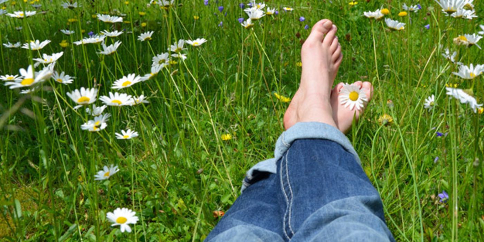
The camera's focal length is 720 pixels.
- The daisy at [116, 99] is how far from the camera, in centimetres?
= 108.6
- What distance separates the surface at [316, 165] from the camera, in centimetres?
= 103.9
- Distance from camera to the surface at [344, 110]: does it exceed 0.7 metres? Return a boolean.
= True
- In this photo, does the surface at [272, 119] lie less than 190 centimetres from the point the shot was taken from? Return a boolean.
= True
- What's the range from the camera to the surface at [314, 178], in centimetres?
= 101.7
